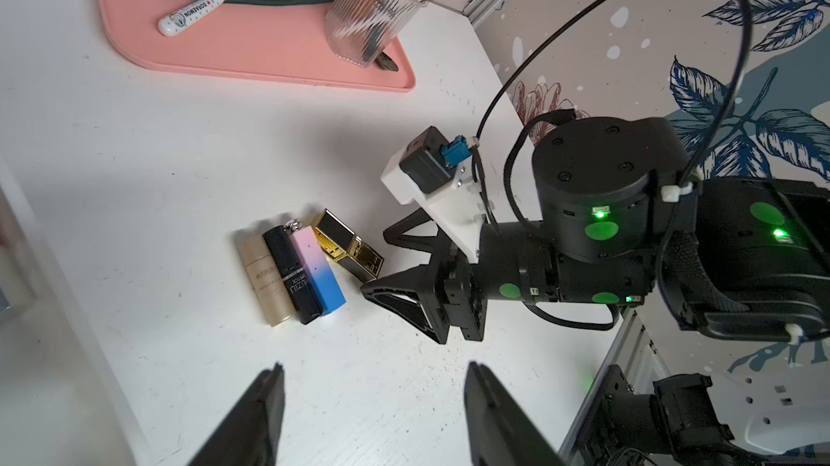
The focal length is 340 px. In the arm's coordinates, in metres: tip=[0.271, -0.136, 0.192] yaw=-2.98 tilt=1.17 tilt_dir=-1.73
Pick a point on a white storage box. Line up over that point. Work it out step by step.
White storage box: at (37, 430)
Where the gripper would land: (207, 410)
Gap right in the picture ≈ -0.079 m
Gap up in the picture ≈ -0.010 m
Picture right, in the arm's axes = (cos(yaw), sin(yaw)) = (cos(-2.98), sin(-2.98)) = (-0.987, -0.161)
Picture up, in the arm's axes = (-sin(yaw), cos(yaw)) = (0.161, -0.987)
Move = gap right · picture right + gap up · picture up = -0.079 · (-0.987, -0.161) + (-0.010) · (0.161, -0.987) = (0.076, 0.023) m
New position = tip + move = (0.271, -0.136) + (0.076, 0.023) = (0.347, -0.113) m
Distance to move = √(0.076² + 0.023²) = 0.079 m
Lined up already (within 0.02 m)? 0.079 ≥ 0.02, so no
